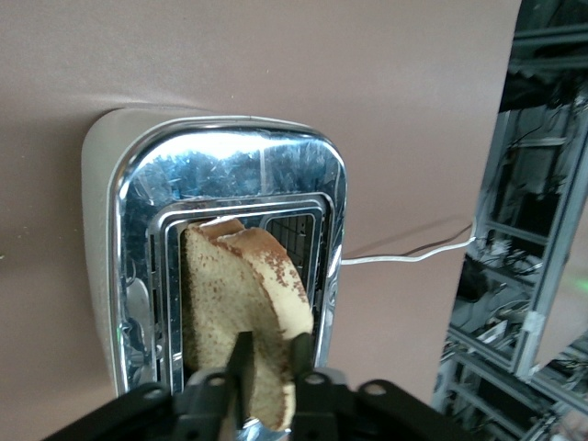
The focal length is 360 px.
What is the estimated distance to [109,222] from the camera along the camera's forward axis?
161 mm

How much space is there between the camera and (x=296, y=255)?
24.1cm

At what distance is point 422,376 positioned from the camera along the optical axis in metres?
0.78

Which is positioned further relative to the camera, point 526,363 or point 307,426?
point 526,363

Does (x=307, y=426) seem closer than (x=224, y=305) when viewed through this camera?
Yes

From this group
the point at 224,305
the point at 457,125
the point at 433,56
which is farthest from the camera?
the point at 457,125

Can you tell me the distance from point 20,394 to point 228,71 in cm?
36.3

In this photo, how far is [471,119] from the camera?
596 mm

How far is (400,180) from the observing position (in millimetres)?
540

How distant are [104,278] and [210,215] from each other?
0.06 metres

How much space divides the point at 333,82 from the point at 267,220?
0.906ft

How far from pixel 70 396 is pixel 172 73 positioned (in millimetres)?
334

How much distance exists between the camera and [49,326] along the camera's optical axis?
12.79 inches

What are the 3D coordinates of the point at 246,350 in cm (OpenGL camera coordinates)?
(-2.0, -5.2, -14.3)

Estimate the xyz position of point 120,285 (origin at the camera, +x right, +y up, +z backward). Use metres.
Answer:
(-0.083, -0.030, -0.168)

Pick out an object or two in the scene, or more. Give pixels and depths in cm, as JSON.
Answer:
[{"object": "bread", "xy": [241, 294], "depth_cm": 15.9}]

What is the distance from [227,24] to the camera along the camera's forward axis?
0.33 meters

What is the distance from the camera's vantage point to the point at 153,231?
0.550ft
